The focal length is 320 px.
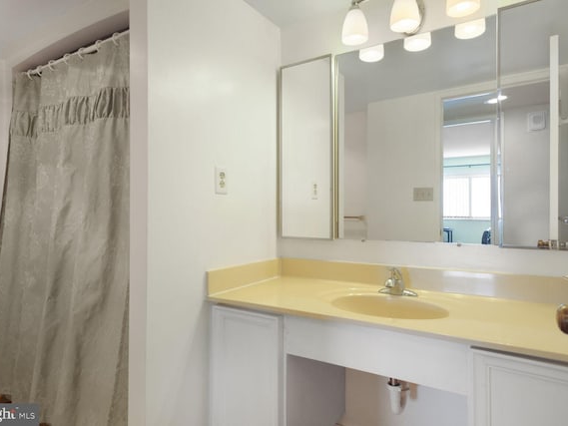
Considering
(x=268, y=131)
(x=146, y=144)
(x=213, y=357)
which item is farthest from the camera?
(x=268, y=131)

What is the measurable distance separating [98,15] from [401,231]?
5.75 ft

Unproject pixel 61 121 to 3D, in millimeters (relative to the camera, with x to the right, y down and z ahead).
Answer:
(-1157, -478, 1691)

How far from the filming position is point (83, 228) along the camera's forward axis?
1.56m

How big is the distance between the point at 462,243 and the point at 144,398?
1.38 m

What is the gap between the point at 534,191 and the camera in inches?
47.8

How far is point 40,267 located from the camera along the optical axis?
1802 mm

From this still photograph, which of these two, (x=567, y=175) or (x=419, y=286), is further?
(x=419, y=286)

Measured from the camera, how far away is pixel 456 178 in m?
1.36

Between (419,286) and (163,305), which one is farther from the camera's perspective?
(419,286)

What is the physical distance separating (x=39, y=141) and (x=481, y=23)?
2.28 metres

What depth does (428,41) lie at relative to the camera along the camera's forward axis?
143 cm

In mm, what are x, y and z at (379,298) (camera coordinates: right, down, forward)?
(418, 373, 1389)

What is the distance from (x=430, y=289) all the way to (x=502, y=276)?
0.28 metres

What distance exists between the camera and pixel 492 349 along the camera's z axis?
0.87 metres

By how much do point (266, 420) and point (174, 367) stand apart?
1.33 feet

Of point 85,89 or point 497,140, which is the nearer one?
point 497,140

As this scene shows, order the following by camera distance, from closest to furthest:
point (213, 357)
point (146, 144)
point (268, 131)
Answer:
point (146, 144), point (213, 357), point (268, 131)

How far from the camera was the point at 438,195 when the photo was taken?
4.61 ft

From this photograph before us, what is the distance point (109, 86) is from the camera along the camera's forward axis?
148 centimetres

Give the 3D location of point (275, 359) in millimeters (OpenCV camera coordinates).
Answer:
(-33, 551, 1206)

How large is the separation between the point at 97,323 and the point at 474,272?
5.55ft

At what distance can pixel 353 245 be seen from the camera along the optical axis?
1.62 metres
